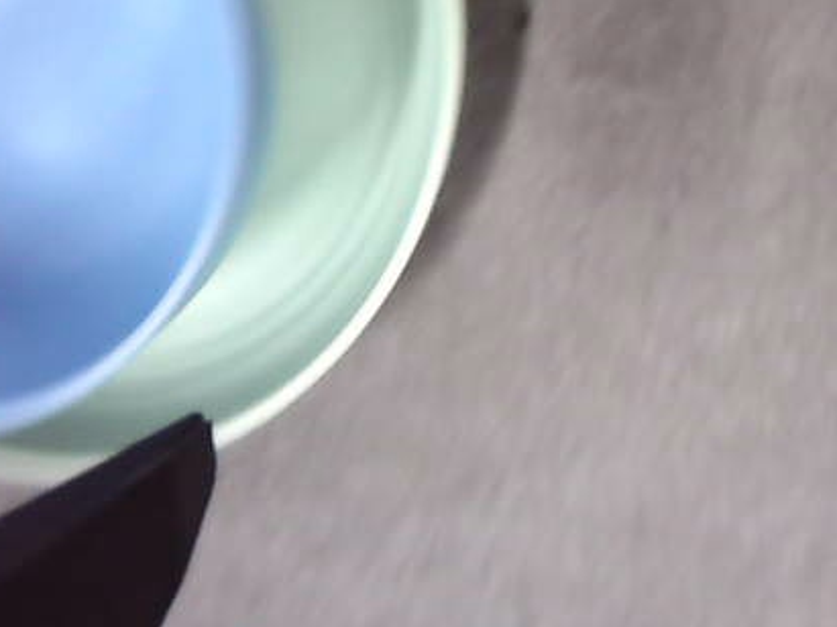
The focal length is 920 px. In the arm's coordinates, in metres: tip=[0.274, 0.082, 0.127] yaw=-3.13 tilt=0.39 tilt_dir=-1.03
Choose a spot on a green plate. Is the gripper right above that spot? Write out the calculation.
Green plate: at (355, 39)
Spot straight below the gripper: (630, 330)
Gap right in the picture ≈ -0.069 m
Gap up in the picture ≈ 0.071 m
Picture right, in the arm's axes = (cos(yaw), sin(yaw)) = (cos(-3.13), sin(-3.13)) = (-1.000, -0.012)
Picture up, in the arm's axes = (-sin(yaw), cos(yaw)) = (0.012, -1.000)
Move = gap right × picture right + gap up × picture up = -0.069 × (-1.000, -0.012) + 0.071 × (0.012, -1.000) = (0.070, -0.070) m
Goal = tip + move = (0.274, 0.082) + (0.070, -0.070) = (0.344, 0.012) m
Length of the move = √(0.070² + (-0.070)²) = 0.099 m
Lined up (within 0.02 m)? 0.099 ≥ 0.02, so no
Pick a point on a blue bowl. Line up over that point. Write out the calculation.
Blue bowl: at (29, 80)
Spot straight below the gripper: (630, 330)
Gap right in the picture ≈ -0.153 m
Gap up in the picture ≈ 0.060 m
Picture right, in the arm's axes = (cos(yaw), sin(yaw)) = (cos(-3.13), sin(-3.13)) = (-1.000, -0.012)
Picture up, in the arm's axes = (-sin(yaw), cos(yaw)) = (0.012, -1.000)
Move = gap right × picture right + gap up × picture up = -0.153 × (-1.000, -0.012) + 0.060 × (0.012, -1.000) = (0.154, -0.058) m
Goal = tip + move = (0.274, 0.082) + (0.154, -0.058) = (0.428, 0.024) m
Length of the move = √(0.154² + (-0.058)²) = 0.165 m
Lined up before moving (within 0.02 m)? 0.165 ≥ 0.02, so no
